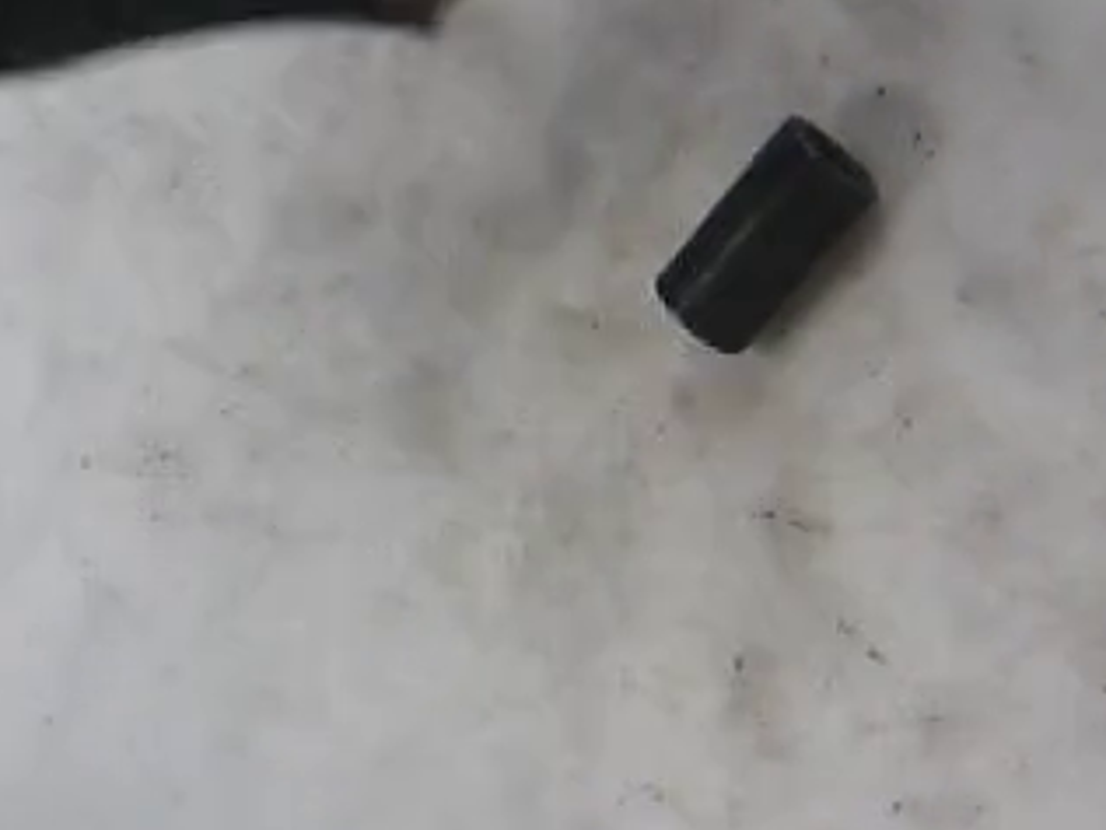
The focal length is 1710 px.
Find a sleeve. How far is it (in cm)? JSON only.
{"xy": [771, 236], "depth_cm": 25.8}
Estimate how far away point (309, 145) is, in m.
0.32
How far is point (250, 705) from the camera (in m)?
0.33
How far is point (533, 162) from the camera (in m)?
0.30
